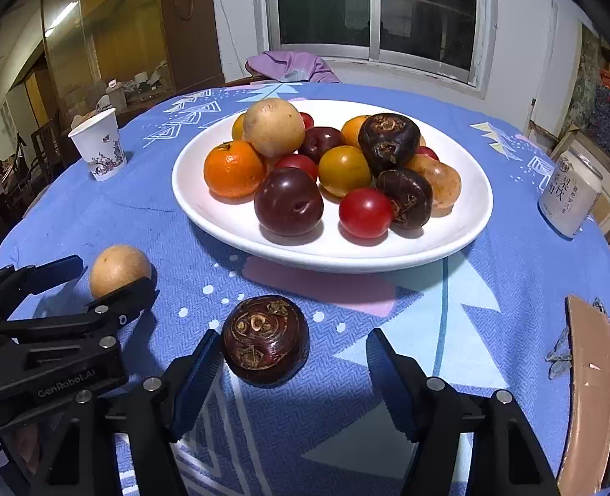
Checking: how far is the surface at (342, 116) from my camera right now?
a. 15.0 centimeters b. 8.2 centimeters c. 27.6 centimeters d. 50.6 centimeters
c
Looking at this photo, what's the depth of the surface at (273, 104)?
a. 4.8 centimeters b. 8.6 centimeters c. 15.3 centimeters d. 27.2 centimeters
c
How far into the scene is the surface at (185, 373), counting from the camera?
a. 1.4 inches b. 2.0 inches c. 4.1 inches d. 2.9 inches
d
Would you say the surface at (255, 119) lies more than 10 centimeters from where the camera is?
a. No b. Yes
b
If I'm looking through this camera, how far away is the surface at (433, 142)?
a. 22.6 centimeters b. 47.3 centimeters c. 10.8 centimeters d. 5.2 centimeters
a
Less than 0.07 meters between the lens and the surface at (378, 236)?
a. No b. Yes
a
